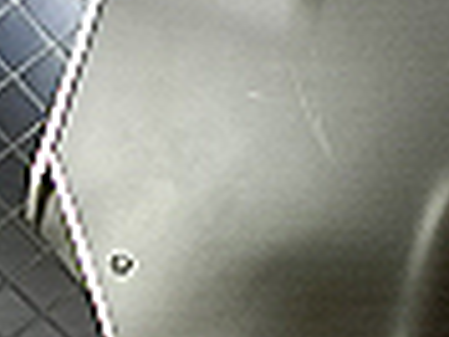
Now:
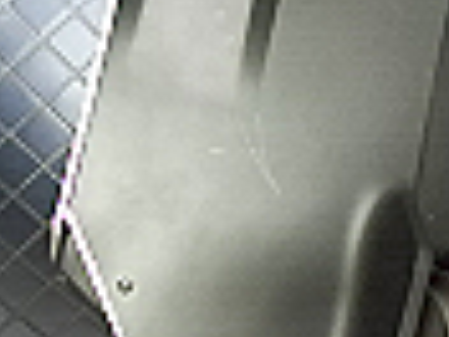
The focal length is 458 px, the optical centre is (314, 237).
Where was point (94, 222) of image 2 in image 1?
[85, 175]
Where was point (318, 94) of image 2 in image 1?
[396, 32]
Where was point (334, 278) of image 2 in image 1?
[395, 277]
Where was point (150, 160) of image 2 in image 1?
[167, 99]
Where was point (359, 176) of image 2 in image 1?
[440, 145]
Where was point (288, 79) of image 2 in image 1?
[358, 7]
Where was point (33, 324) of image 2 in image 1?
[26, 294]
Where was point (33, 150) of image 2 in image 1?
[38, 97]
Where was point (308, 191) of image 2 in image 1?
[372, 159]
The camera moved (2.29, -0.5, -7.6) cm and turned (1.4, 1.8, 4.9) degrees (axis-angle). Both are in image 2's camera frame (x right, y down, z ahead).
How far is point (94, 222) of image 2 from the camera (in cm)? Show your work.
Same point in image 1: (85, 175)
Lens distortion: small
Without the rotation = (85, 175) rotated by (-1.4, -1.8, -4.9) degrees = (63, 206)
Disparity in x = 63 - 94 = -31 px
Pixels from centre = 63 - 314 = -251 px
Depth = (focal length * move right - pixels from centre * move ahead) / disparity = (458 * 2.29 - (-251) * (-7.6)) / (-31) = (1048.82 - 1907.6) / (-31) = -858.78 / (-31) = 27.7 cm
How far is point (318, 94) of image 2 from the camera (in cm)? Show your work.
Same point in image 1: (396, 32)
Lens distortion: small
Without the rotation = (396, 32) rotated by (-1.4, -1.8, -4.9) degrees = (363, 41)
Disparity in y = 41 - 94 = -53 px
Pixels from centre = 41 - 237 = -196 px
Depth = (focal length * move down - pixels from centre * move ahead) / disparity = (458 * (-0.5) - (-196) * (-7.6)) / (-53) = (-229 - 1489.6) / (-53) = -1718.6 / (-53) = 32.4 cm
